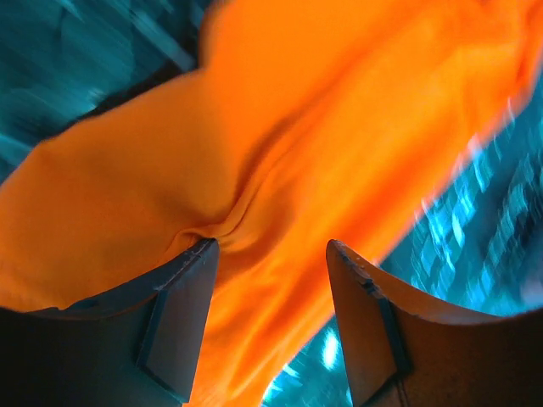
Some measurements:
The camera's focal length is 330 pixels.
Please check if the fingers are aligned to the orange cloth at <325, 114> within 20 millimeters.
No.
